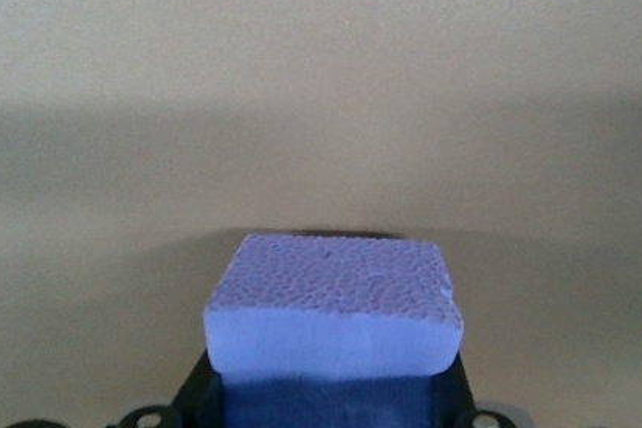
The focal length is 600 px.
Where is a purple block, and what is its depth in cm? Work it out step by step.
Position in the image: (326, 309)
Opposite edges: (206, 308), (453, 305)
Size in the image = √((453 - 206)² + (308 - 305)²) = 247 px
Real size ≈ 5.5 cm
Depth = focal length × real size / size in the image = 600 × 5.5 / 247 = 13.4 cm
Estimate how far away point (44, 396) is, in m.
0.216
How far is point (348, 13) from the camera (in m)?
0.193
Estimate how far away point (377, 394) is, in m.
0.132
